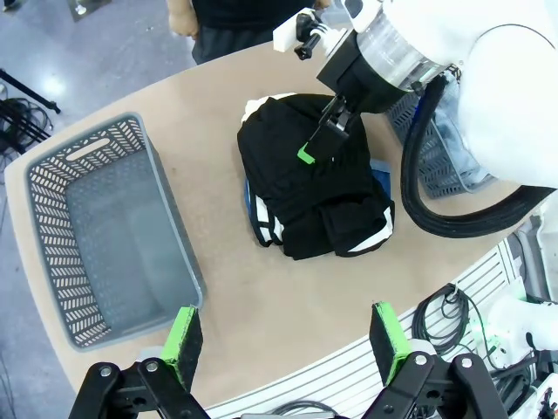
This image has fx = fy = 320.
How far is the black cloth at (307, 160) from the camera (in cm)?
48.7
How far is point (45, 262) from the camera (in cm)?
37.3
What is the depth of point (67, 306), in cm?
38.7
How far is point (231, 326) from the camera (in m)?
0.504
